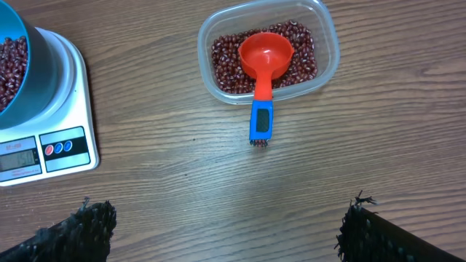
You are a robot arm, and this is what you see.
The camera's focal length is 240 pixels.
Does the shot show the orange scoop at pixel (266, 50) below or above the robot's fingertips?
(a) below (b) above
b
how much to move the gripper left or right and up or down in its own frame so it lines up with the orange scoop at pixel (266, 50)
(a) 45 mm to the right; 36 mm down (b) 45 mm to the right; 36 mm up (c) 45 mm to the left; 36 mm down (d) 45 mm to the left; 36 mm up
b
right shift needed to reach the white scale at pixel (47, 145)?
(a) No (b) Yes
a
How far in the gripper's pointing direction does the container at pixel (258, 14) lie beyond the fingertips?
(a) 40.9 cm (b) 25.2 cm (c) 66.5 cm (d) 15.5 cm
b
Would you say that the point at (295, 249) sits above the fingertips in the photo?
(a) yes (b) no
b
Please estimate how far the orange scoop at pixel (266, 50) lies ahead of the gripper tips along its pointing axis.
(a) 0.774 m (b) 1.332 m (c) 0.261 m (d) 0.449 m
c
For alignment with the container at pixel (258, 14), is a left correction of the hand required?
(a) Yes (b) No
b
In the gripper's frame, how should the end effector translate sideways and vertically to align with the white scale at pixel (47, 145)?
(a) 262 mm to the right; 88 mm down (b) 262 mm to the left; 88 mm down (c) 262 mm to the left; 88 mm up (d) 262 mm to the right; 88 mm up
b
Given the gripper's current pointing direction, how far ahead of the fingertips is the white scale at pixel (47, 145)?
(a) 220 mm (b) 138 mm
a
